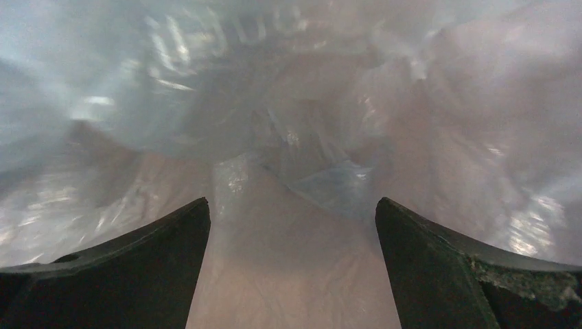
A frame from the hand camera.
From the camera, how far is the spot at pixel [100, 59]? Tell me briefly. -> About 9.3 inches.
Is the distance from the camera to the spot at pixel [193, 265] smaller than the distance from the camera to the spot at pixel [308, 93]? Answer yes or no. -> Yes
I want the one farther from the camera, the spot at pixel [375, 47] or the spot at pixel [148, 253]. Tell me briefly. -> Farther: the spot at pixel [375, 47]
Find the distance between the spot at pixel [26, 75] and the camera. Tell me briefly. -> Depth: 9.4 inches.
